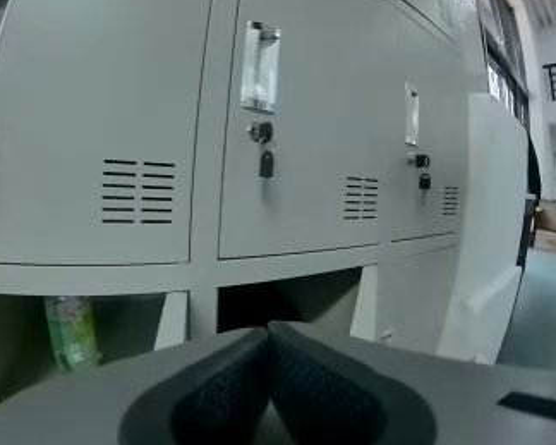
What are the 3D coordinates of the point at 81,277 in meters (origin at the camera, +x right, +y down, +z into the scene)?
(-0.181, 0.055, 0.205)

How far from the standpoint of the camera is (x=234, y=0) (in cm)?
22.4

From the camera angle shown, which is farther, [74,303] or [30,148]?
[74,303]

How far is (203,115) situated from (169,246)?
134 mm

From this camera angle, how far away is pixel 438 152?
45.4 centimetres

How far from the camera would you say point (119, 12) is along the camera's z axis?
0.173m

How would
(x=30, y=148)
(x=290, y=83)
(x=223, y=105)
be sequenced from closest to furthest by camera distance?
(x=30, y=148) → (x=223, y=105) → (x=290, y=83)

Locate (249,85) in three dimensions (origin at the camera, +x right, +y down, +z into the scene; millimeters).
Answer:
(-29, -147, 252)

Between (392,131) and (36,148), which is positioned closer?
(36,148)

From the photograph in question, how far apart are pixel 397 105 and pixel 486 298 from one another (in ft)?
1.836

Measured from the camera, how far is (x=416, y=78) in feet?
1.292

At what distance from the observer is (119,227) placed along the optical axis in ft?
0.709

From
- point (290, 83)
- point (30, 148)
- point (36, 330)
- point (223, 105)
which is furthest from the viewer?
point (36, 330)

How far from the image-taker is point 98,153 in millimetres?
195

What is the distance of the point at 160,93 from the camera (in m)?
0.211

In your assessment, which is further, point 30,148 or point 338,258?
point 338,258

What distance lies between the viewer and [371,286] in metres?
0.404

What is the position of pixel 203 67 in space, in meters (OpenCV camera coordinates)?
(-0.074, -0.154, 0.226)

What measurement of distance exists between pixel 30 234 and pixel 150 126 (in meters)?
0.149

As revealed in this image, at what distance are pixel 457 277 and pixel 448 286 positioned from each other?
37 mm

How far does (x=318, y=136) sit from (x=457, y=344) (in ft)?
2.146

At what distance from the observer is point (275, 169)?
285mm

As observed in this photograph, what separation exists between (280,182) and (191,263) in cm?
13.1
